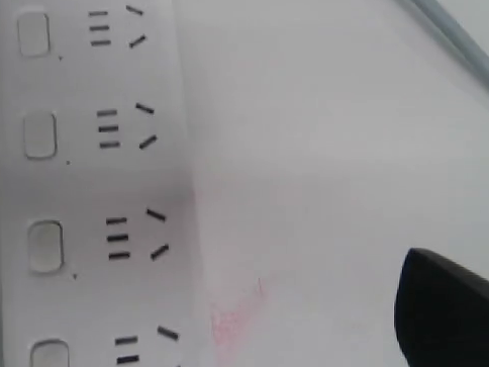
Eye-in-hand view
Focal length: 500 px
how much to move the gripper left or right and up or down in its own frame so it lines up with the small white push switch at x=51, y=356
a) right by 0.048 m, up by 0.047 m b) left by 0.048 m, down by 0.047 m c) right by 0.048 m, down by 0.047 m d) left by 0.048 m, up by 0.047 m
b

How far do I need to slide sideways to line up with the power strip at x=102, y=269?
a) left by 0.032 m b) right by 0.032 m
a

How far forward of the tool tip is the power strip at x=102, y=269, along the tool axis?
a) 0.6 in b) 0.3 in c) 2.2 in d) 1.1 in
c

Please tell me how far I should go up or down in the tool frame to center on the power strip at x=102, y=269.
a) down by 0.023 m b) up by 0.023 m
a

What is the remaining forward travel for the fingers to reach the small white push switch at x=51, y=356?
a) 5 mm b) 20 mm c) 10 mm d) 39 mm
d

